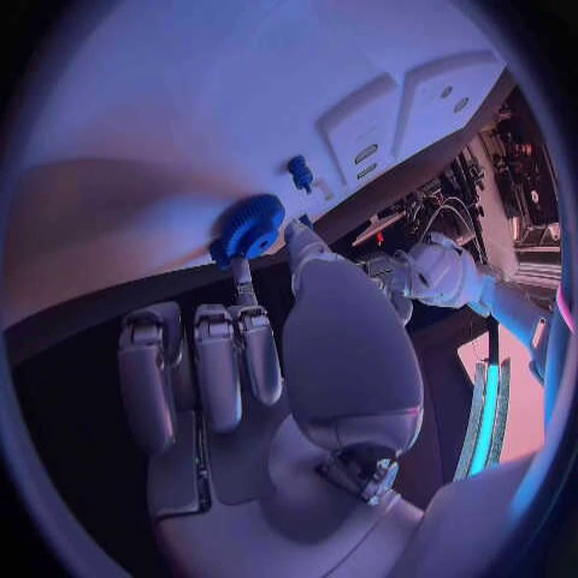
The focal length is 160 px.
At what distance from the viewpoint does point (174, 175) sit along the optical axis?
6.3cm

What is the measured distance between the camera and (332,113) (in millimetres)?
72

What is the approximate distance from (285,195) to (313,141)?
0.179 feet

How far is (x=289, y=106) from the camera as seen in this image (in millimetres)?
61

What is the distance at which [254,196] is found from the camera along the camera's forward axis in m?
0.120

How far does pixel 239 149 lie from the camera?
73 millimetres

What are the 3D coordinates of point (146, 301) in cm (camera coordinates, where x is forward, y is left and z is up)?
(18.5, 19.7, -1.5)

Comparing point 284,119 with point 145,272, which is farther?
point 145,272

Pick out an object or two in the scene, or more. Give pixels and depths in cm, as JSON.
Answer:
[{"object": "small blue peg", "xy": [299, 175], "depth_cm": 10.1}]

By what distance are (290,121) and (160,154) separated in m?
0.065

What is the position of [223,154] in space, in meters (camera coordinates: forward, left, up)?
(0.070, 0.031, 0.055)

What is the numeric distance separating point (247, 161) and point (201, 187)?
0.096 ft

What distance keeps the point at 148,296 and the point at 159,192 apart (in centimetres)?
17.4

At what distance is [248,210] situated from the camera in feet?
0.392

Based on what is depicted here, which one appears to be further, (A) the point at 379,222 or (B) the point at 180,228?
(A) the point at 379,222

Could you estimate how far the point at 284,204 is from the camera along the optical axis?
0.155 metres

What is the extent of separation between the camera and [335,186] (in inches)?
6.64

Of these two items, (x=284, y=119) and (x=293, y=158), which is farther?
(x=293, y=158)
